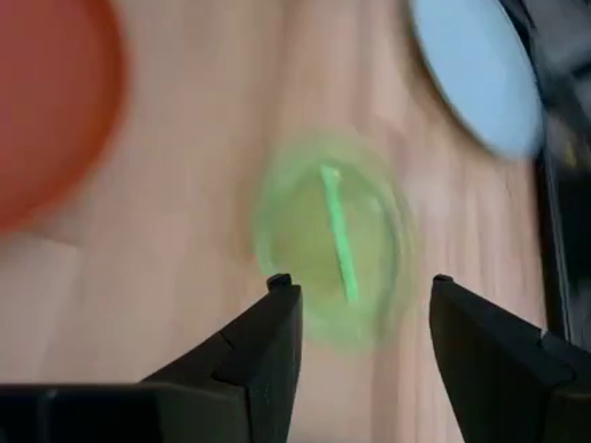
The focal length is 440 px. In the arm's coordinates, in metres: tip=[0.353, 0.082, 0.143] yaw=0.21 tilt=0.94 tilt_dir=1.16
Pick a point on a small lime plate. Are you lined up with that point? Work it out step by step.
Small lime plate: pixel (334, 232)
Where the gripper would land if it went straight down: (160, 336)
Error right in the image ≈ 0.115 m
Error up in the image ≈ 0.081 m
Image right, in the arm's axes = (cos(yaw), sin(yaw)) = (cos(0.21), sin(0.21)) = (0.978, 0.208)
Image up, in the arm's axes = (-sin(yaw), cos(yaw)) = (-0.208, 0.978)
Move = error right × image right + error up × image up = 0.115 × (0.978, 0.208) + 0.081 × (-0.208, 0.978) = (0.096, 0.103) m
Target = tip + move = (0.353, 0.082) + (0.096, 0.103) = (0.449, 0.185) m
Length of the move = √(0.096² + 0.103²) = 0.141 m
Lined up (within 0.02 m)? 0.141 ≥ 0.02, so no
